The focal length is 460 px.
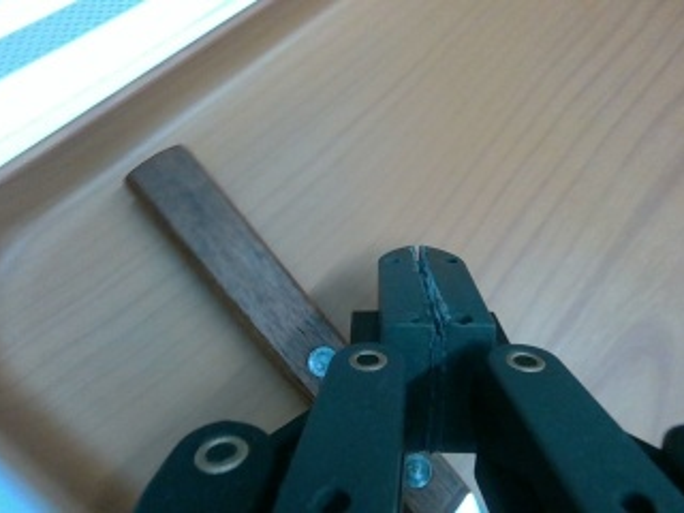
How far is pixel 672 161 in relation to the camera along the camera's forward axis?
0.149m

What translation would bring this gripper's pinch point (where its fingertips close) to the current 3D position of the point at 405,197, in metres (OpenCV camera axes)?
(-0.001, -0.022, 0.014)

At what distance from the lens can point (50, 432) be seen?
89 millimetres

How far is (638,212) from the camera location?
13.7 centimetres

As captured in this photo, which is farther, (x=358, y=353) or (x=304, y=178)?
(x=304, y=178)

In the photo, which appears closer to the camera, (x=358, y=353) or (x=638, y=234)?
(x=358, y=353)

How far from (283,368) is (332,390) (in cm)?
4.1

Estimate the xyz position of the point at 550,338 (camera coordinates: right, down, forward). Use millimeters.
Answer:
(54, 21, 116)

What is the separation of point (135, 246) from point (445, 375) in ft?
0.245

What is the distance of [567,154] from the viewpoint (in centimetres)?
14.1

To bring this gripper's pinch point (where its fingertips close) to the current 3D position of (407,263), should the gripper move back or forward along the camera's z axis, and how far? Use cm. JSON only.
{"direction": "back", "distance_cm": 1.9}

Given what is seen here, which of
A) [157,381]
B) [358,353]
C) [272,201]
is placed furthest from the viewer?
[272,201]

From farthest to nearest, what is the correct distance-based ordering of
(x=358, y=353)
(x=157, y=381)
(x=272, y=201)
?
(x=272, y=201)
(x=157, y=381)
(x=358, y=353)

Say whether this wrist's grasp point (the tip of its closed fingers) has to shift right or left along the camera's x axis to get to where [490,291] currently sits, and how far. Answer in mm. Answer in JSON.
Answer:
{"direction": "right", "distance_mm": 20}

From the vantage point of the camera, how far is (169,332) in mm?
102

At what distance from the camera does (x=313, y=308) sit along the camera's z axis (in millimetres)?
105

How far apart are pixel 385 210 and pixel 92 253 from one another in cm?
7.0

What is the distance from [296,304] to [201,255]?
0.077ft

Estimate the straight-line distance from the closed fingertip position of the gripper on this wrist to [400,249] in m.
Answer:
0.011

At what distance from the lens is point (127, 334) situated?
100mm

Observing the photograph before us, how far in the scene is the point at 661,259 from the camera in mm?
132

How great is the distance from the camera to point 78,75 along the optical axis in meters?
0.128

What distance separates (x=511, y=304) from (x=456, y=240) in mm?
22

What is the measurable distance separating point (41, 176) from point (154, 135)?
27 millimetres

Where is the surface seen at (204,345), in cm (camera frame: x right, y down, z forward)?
(-3.0, 1.9, 10.2)

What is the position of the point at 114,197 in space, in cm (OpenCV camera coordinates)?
(-5.3, -1.4, 11.2)

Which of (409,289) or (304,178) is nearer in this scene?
(409,289)
